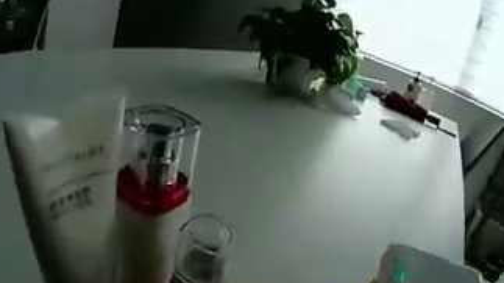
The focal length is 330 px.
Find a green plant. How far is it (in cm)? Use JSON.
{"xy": [317, 33], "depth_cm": 96.0}
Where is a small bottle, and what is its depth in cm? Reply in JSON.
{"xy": [206, 241], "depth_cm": 16.2}
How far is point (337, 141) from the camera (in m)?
0.737
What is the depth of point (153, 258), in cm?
18.1
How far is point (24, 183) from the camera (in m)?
0.105
